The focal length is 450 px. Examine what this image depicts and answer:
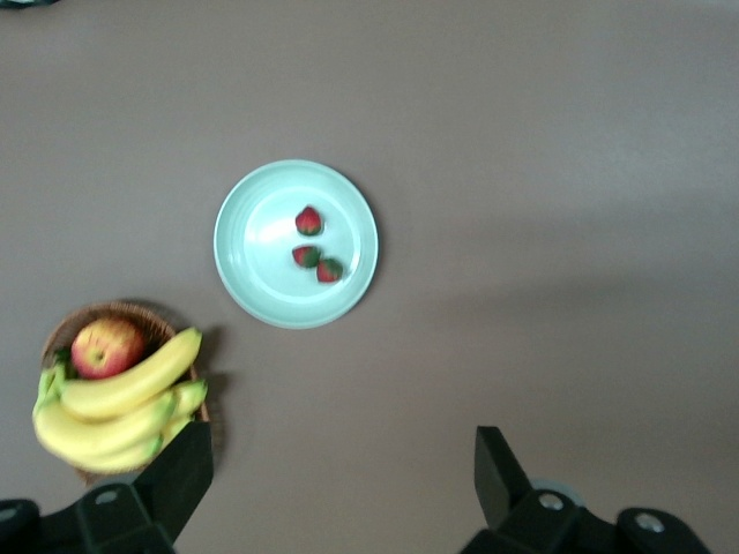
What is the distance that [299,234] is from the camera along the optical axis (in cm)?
55.0

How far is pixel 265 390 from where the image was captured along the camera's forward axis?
1.925 feet

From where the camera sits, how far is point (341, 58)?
526 millimetres

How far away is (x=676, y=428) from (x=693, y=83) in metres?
0.416

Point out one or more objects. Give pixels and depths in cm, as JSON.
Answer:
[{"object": "brown wicker basket", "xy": [110, 312], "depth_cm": 55.6}, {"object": "red-yellow apple", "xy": [104, 346], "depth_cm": 51.9}, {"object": "pale green plate", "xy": [260, 283], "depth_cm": 56.0}]

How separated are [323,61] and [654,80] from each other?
38.2cm

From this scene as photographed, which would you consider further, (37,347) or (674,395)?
(37,347)

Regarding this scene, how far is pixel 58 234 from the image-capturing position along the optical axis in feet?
1.890

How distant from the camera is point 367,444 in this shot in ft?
1.926

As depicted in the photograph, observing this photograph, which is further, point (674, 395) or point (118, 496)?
point (674, 395)

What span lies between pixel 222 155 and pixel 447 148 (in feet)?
0.901

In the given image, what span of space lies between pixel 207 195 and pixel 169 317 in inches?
6.60

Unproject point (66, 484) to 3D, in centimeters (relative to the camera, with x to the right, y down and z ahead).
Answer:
(-43.4, 28.6, 62.7)

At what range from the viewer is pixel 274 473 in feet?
1.976

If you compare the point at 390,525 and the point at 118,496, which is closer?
the point at 118,496

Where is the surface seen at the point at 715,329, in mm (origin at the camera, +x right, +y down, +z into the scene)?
(419, 58, 543)

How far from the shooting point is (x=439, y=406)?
57.4cm

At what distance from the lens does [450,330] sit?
0.560m
